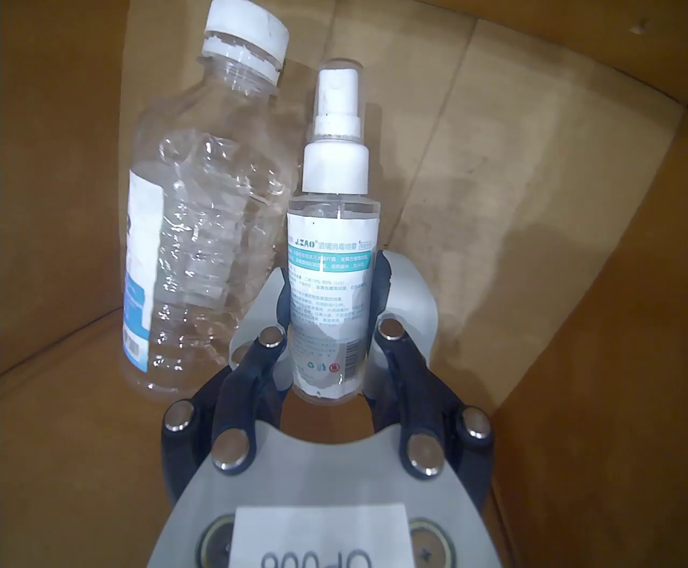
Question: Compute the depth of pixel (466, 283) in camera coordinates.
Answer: About 14.4 centimetres.

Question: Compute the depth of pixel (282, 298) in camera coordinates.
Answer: About 11.1 centimetres.

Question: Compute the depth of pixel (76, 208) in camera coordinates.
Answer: About 14.3 centimetres.

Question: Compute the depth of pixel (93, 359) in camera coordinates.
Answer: About 15.0 centimetres.

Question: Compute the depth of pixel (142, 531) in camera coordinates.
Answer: About 9.2 centimetres.

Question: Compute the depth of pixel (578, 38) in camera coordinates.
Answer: About 8.9 centimetres.

